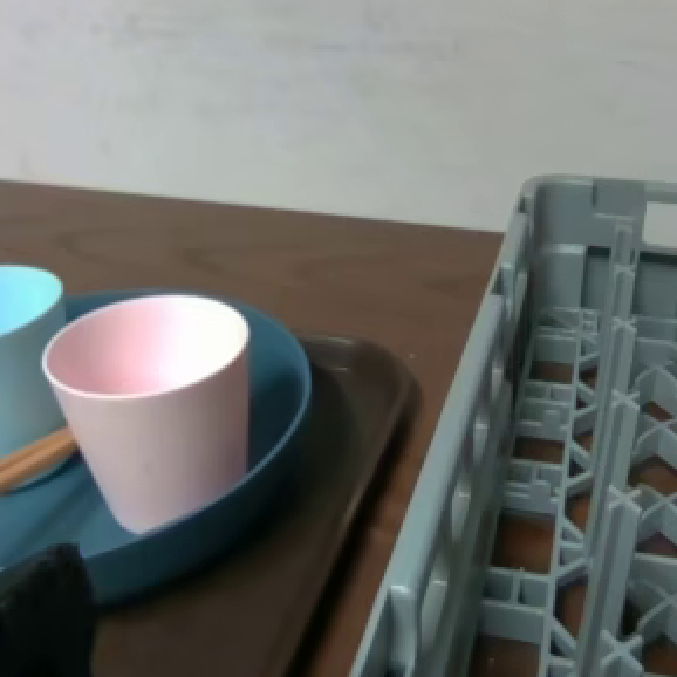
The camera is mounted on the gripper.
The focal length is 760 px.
A hand reaching in from which edge of the photo is less likely to knock the pale-pink cup, left or right?
right
Would cropping away the right half of this picture keep the part of the brown tray at x=195, y=647 in view?
yes
